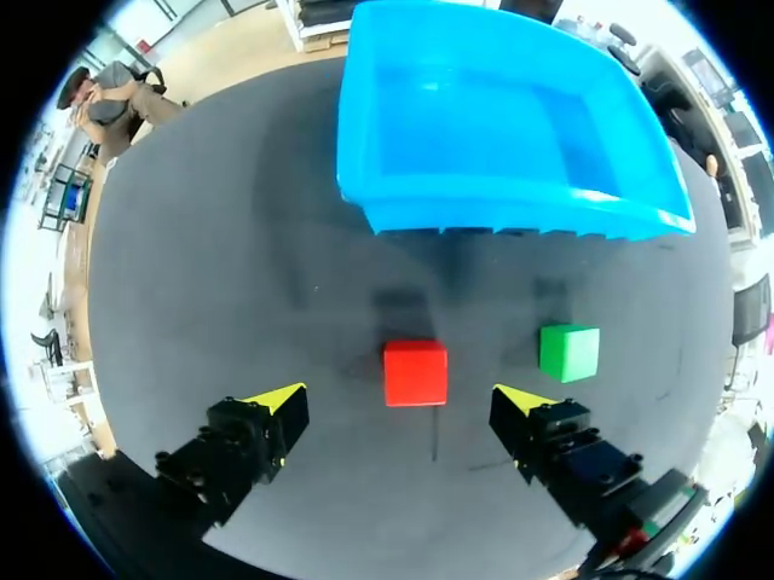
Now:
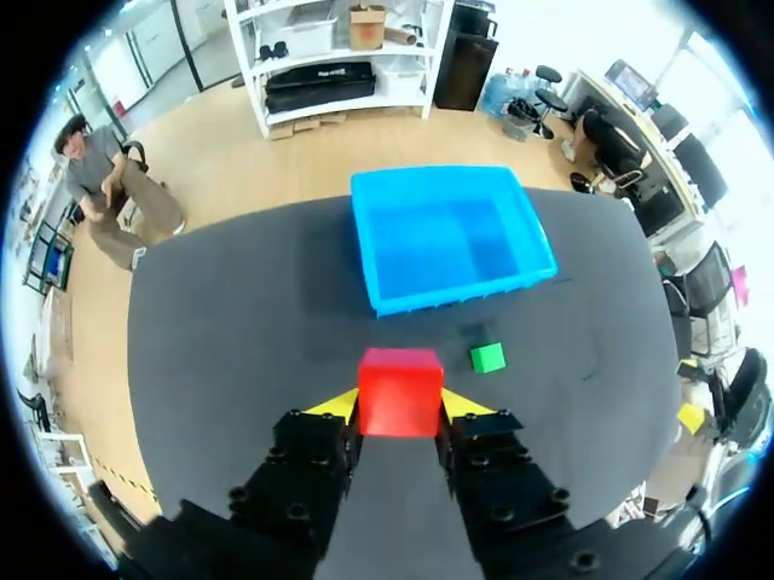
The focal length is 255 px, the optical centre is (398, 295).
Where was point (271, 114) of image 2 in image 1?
[306, 27]
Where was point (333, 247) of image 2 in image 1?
[320, 115]
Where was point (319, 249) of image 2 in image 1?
[299, 120]
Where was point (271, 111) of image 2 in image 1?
[306, 25]
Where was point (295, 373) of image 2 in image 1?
[227, 322]
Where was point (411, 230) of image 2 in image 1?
[460, 99]
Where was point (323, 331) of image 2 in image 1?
[275, 252]
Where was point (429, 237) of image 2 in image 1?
[491, 115]
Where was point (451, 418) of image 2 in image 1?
on the gripper
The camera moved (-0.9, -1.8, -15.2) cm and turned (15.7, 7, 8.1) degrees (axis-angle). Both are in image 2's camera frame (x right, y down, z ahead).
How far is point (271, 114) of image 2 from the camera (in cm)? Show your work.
In image 1: (306, 27)
Lens distortion: too large to triangulate
Depth by eye ≈ 118.6 cm
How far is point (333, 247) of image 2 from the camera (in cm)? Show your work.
In image 1: (320, 115)
Lens distortion: too large to triangulate
Depth by eye ≈ 32.8 cm
